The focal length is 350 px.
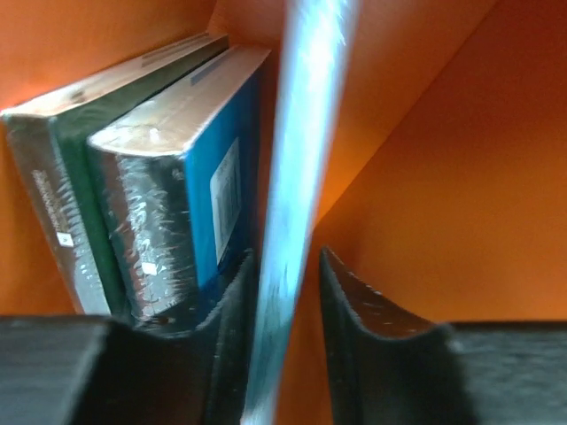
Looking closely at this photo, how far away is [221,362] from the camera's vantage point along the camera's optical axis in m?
0.086

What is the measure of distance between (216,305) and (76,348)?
55mm

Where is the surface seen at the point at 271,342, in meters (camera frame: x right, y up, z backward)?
(-0.006, -0.042, -0.114)

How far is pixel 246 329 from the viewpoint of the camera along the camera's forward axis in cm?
12.9

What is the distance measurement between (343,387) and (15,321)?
0.076 metres

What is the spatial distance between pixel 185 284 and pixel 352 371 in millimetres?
50

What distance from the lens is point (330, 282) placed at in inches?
4.46

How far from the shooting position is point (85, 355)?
35 mm

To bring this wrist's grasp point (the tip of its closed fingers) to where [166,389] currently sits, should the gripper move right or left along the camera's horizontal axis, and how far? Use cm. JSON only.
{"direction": "left", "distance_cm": 1.8}

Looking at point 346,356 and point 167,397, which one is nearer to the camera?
point 167,397

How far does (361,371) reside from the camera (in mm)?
67

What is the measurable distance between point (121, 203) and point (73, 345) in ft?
0.181

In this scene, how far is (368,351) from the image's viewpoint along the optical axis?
60 mm

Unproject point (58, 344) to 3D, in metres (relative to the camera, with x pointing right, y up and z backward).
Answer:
(-0.022, -0.013, -0.033)

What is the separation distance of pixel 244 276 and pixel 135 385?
0.253 ft

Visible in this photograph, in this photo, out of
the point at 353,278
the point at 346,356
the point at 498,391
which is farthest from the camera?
the point at 353,278

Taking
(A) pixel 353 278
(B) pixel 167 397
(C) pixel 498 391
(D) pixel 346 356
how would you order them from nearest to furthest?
(C) pixel 498 391 → (B) pixel 167 397 → (D) pixel 346 356 → (A) pixel 353 278

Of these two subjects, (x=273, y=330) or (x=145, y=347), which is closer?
(x=145, y=347)

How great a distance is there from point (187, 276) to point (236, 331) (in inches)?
0.98

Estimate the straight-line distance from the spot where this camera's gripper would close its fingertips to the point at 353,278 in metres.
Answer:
0.045

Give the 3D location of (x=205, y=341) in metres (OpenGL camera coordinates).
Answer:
(-0.017, -0.026, -0.071)

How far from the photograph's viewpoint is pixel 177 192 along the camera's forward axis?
0.269ft

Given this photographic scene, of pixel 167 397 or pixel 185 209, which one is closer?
pixel 167 397

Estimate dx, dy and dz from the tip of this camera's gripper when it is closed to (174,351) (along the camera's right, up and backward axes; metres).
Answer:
(-0.016, -0.002, 0.097)

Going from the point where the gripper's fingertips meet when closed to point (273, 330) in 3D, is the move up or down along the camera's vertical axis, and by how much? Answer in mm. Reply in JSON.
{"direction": "down", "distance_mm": 19}

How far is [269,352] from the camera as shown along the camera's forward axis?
115 mm

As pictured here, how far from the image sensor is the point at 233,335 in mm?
101
